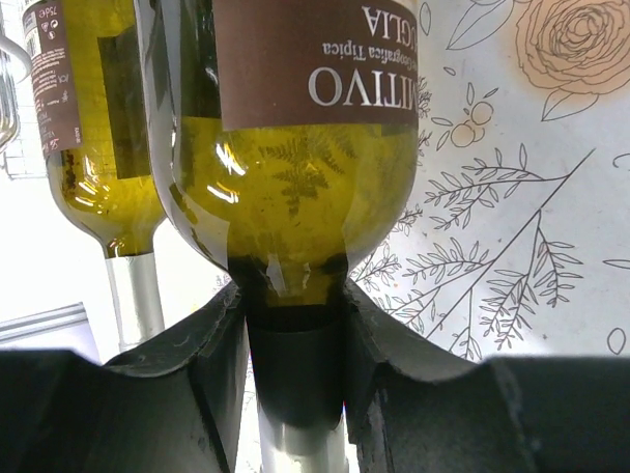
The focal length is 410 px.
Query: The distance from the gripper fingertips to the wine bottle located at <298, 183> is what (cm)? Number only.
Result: 6.2
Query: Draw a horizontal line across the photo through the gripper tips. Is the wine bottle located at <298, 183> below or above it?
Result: above
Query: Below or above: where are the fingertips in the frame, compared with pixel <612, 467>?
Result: above
